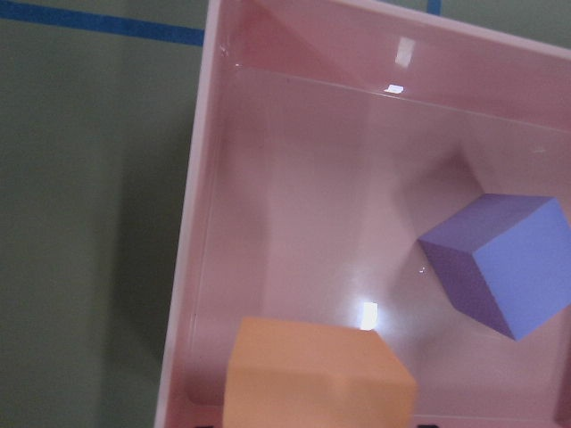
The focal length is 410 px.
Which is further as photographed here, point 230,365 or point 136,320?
point 136,320

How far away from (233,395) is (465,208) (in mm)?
222

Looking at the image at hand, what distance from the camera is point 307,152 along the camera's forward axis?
0.27 meters

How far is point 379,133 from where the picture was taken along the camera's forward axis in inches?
10.90

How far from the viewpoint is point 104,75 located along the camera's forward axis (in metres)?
0.25

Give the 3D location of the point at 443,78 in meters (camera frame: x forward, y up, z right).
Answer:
(0.232, 0.077, 0.089)

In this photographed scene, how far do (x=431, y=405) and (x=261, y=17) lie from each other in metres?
0.28

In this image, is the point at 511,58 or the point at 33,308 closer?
the point at 511,58

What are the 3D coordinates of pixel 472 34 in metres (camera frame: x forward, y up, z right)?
(0.177, 0.078, 0.080)

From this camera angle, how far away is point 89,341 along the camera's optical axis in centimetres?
26.2

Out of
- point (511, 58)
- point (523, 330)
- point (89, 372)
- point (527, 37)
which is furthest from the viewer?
point (527, 37)

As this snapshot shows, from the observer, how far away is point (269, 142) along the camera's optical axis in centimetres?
26.5

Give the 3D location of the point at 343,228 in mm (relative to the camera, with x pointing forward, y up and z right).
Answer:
(280, -9, 39)

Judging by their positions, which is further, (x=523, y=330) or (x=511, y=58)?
(x=523, y=330)

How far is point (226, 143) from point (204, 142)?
0.285 feet

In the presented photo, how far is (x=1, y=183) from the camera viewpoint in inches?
9.61

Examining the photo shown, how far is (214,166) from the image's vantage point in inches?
10.14

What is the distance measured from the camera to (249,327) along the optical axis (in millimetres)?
162

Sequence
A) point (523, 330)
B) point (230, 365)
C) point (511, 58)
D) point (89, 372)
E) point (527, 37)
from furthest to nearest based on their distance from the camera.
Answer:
1. point (527, 37)
2. point (89, 372)
3. point (523, 330)
4. point (511, 58)
5. point (230, 365)

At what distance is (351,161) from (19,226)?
0.21m

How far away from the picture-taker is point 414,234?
0.29m

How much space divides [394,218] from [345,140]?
6.4cm

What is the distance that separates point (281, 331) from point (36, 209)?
0.18 m
